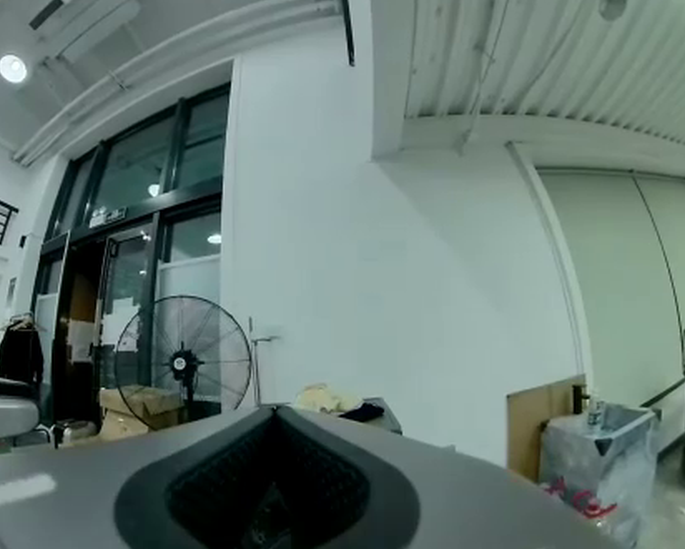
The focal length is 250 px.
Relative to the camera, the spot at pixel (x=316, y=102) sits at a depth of 1.99 meters.
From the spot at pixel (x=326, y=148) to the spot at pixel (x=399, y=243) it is 0.92 meters.
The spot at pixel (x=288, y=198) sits 1.71 meters from the camera.
